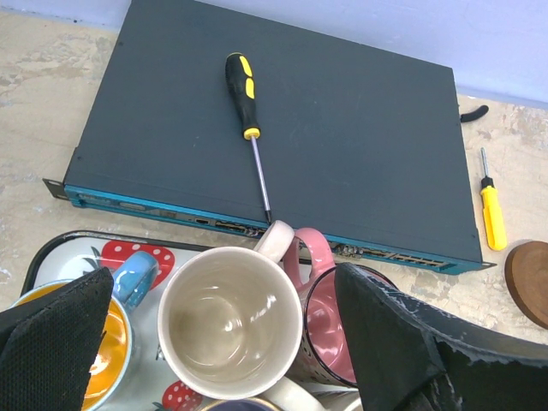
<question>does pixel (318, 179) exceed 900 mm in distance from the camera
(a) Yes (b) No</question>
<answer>(b)</answer>
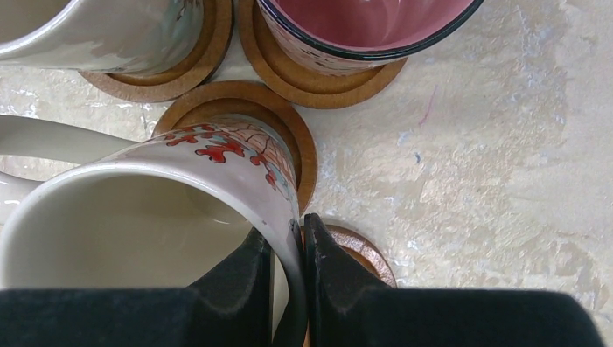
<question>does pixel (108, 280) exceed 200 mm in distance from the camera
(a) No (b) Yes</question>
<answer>(a)</answer>
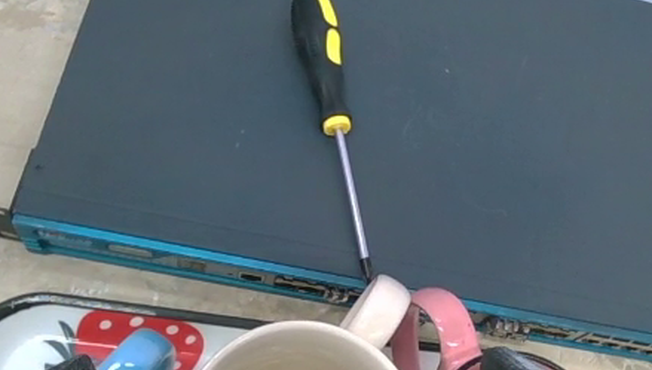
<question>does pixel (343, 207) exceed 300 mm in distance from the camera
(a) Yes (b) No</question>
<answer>(a)</answer>
